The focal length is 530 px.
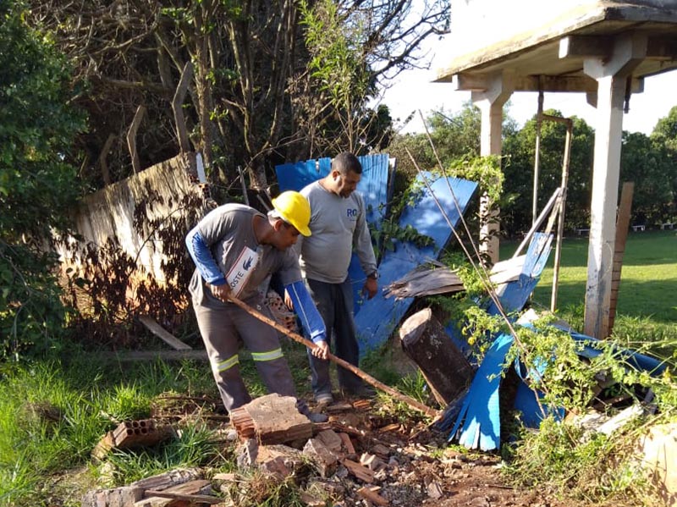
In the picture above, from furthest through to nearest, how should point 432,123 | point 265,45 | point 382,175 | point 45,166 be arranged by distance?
point 432,123, point 265,45, point 382,175, point 45,166

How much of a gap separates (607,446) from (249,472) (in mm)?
1906

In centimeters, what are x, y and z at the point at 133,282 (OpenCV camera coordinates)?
(-228, 32, 585)

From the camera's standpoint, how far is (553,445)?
3010 millimetres

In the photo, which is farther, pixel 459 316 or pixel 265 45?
pixel 265 45

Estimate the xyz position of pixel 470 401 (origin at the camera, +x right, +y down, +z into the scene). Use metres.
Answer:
(0.91, 1.01, 3.60)

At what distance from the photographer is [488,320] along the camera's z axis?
3553 millimetres

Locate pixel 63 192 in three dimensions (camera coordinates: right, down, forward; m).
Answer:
(-2.74, -0.61, 5.23)

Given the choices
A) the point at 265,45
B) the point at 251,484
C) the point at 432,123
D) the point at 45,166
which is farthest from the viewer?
the point at 432,123

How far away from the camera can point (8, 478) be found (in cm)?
298

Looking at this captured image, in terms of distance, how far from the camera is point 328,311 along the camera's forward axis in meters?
4.32

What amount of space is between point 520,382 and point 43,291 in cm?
411

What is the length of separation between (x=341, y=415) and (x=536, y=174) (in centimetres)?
368

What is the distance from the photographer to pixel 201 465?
10.4 feet

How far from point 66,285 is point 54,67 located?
2.31m

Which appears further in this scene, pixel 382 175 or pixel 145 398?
pixel 382 175

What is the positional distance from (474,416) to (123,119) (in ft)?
24.4

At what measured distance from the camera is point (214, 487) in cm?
281

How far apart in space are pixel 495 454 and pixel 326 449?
1.16 m

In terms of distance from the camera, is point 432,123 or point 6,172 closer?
point 6,172

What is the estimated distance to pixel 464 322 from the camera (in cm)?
420

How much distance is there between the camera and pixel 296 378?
16.2 feet

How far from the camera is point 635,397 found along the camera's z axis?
285 cm
